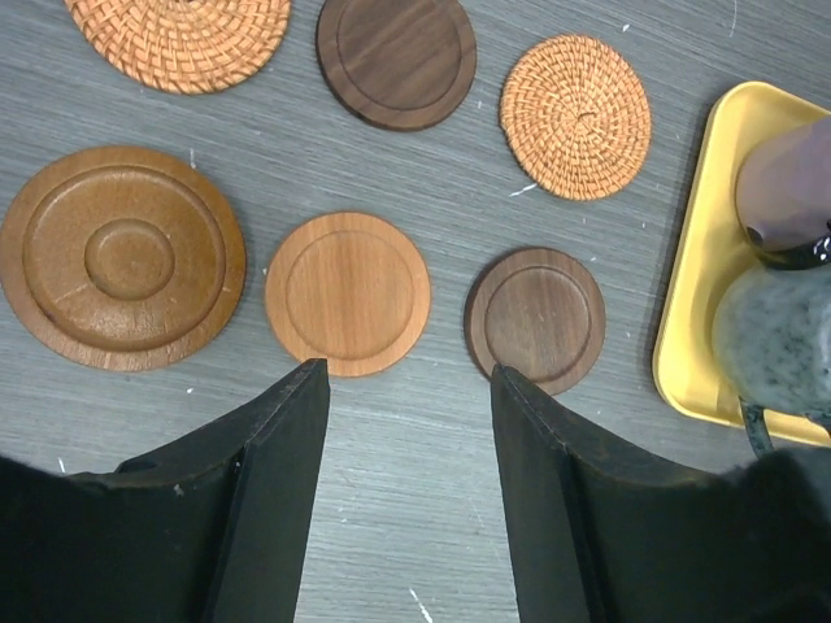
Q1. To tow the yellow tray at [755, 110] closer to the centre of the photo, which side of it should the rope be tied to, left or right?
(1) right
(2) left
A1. 2

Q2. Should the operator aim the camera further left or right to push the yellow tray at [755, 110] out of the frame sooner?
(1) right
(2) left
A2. 2

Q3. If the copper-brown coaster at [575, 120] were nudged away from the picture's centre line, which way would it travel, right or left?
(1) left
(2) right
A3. 2

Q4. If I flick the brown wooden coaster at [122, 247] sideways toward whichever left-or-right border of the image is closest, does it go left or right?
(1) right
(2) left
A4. 2

